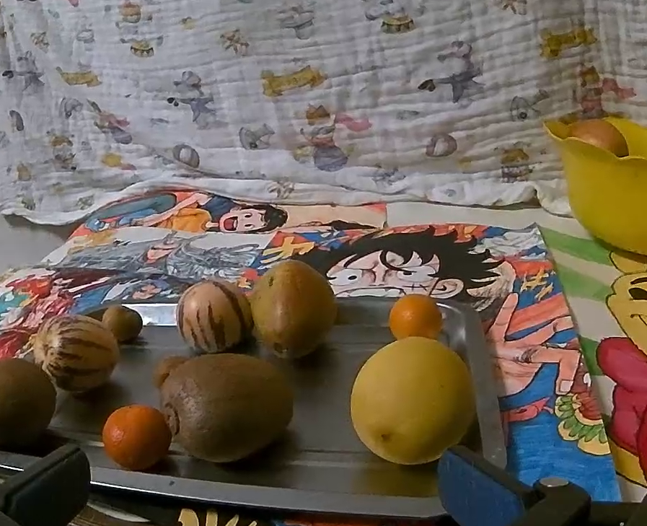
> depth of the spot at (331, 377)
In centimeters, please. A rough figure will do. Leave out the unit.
31
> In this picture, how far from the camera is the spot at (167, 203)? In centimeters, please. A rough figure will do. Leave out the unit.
66
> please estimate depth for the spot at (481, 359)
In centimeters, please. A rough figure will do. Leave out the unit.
29
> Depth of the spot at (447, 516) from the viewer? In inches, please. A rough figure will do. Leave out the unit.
8
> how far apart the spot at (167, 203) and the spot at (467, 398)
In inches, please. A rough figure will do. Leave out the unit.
21
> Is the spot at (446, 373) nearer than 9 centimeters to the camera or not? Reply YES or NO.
NO
